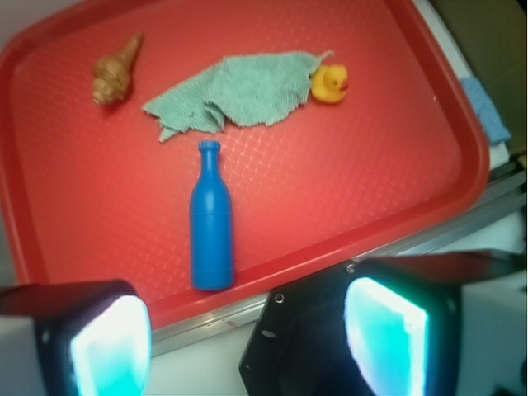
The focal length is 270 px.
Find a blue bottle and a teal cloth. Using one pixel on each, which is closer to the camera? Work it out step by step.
Blue bottle: at (211, 214), depth ~ 19.5 cm
Teal cloth: at (253, 90), depth ~ 22.9 cm
Depths: 19.5 < 22.9
Closer to the camera: blue bottle
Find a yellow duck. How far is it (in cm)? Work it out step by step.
Position in the image: (331, 77)
Edges: (329, 65), (329, 103)
Apparent size = 103 - 65 = 38 px
Actual size ~ 3.0 cm
Depth = focal length * actual size / apparent size = 270 * 3.0 / 38 = 21.3 cm
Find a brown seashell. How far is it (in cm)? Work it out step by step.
Position in the image: (112, 69)
Edges: (96, 62), (130, 72)
Apparent size = sqrt((130 - 96)**2 + (72 - 62)**2) = 35 px
Actual size ~ 2.7 cm
Depth = focal length * actual size / apparent size = 270 * 2.7 / 35 = 20.8 cm
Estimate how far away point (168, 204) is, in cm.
22.2
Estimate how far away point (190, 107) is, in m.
0.227
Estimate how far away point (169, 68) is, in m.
0.237
